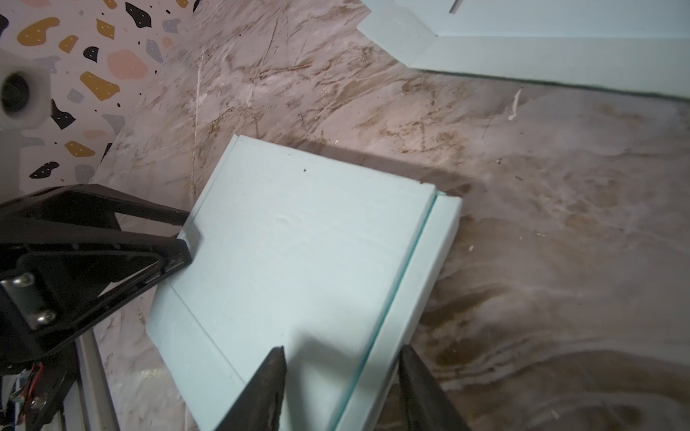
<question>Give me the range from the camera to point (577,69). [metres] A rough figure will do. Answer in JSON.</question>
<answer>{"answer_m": 0.12}</answer>
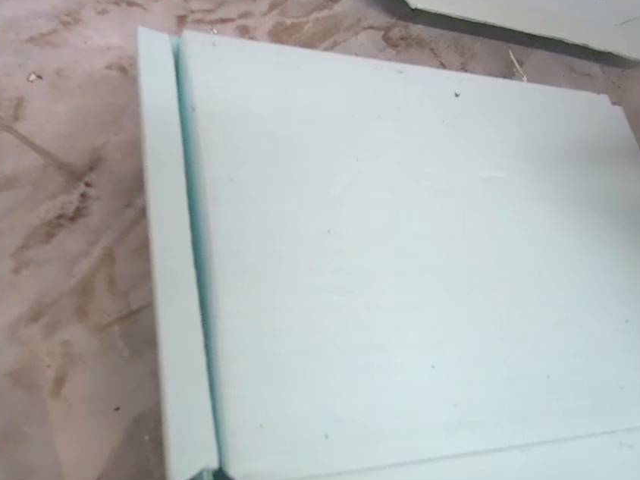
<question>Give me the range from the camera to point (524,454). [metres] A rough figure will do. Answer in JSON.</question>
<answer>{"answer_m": 0.11}</answer>
